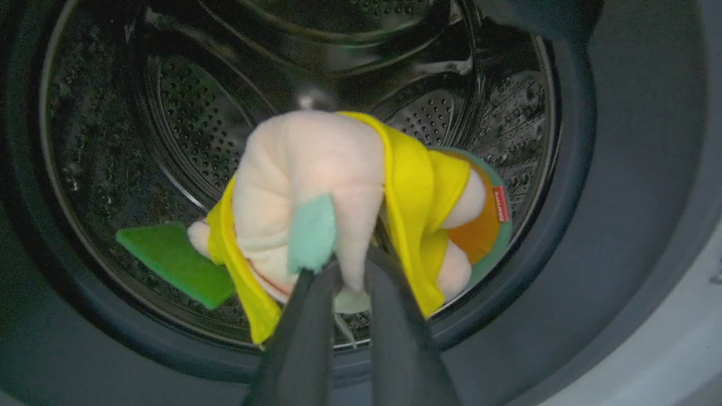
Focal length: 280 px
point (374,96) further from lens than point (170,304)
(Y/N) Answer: Y.
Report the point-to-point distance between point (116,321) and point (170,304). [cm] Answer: I get 4.5 centimeters.
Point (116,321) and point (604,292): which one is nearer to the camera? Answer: That's point (604,292).
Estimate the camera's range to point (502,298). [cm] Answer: It's roughly 19.7 centimeters from the lens.
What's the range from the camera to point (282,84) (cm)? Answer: 41.6 centimeters from the camera.
